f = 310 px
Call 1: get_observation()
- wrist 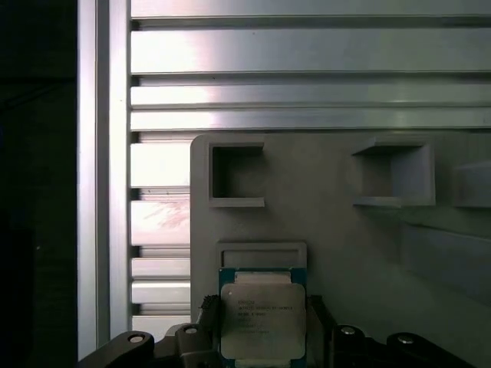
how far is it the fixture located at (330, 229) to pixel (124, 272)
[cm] 14.5 cm
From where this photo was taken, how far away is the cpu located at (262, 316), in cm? 15.2 cm
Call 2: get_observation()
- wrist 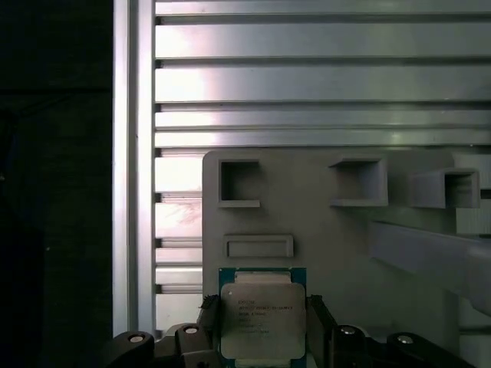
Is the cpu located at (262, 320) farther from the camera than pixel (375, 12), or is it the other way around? Pixel (375, 12)
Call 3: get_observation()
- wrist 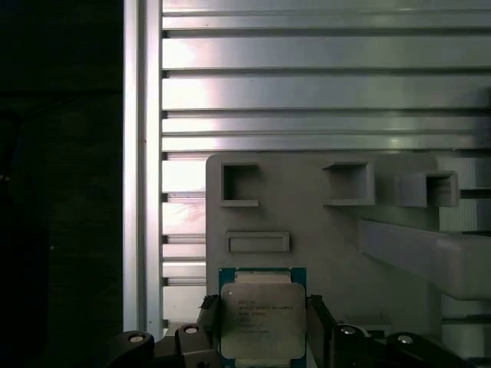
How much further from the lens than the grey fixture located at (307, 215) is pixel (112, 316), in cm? 82.1 cm
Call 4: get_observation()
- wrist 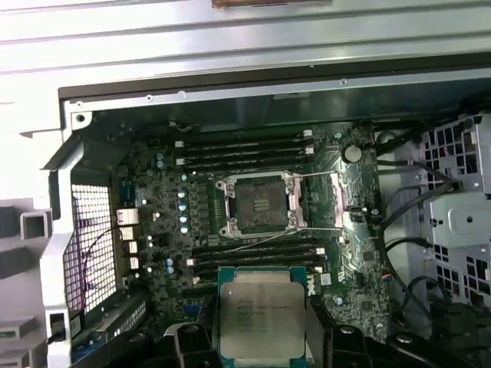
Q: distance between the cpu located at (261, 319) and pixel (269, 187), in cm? 21.9 cm
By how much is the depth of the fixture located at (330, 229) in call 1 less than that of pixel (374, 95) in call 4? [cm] 7.5 cm
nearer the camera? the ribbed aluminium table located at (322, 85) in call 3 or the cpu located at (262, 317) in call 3 The cpu
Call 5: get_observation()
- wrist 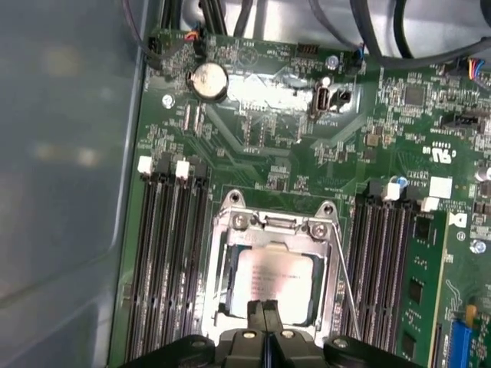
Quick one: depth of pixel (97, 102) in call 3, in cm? 112.6 cm
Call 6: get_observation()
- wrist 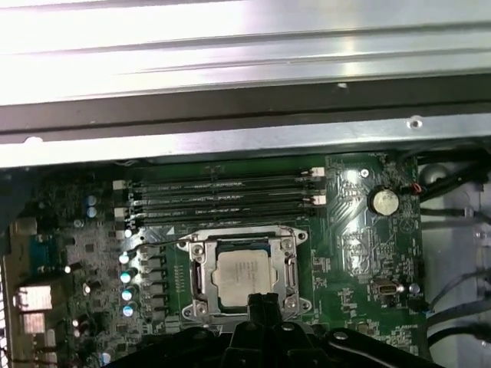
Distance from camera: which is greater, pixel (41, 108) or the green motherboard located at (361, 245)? The green motherboard located at (361, 245)
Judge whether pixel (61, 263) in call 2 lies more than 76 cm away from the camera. Yep
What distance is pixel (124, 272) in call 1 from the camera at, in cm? 21.0 cm
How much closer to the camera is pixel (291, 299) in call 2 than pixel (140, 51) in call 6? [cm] 10.5 cm
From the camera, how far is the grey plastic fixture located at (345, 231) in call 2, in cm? 25.8 cm
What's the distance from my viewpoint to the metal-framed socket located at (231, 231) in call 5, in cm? 17.6 cm
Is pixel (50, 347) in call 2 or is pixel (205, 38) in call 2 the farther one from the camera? Pixel (50, 347) in call 2
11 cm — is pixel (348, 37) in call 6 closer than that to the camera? Nope
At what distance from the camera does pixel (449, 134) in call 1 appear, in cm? 20.5 cm
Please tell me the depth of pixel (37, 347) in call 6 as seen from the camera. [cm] 22.9 cm
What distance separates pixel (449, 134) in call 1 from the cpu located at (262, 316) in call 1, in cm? 17.4 cm
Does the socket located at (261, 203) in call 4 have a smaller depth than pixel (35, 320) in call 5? Nope
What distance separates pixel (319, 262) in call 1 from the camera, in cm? 20.3 cm
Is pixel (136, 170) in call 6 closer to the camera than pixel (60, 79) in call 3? Yep
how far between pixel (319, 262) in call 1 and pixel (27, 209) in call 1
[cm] 116.2 cm
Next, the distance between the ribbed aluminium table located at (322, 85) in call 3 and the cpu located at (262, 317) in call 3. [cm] 22.6 cm
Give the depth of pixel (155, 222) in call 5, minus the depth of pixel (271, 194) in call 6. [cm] -6.3 cm
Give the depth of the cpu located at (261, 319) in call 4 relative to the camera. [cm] 15.2 cm
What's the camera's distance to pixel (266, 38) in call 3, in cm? 29.3 cm
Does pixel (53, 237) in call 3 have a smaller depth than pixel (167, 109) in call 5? Nope
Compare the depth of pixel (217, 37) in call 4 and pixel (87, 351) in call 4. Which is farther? Pixel (217, 37) in call 4
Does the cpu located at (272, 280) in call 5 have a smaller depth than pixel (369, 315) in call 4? Yep
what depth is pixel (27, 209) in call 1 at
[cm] 104.2 cm
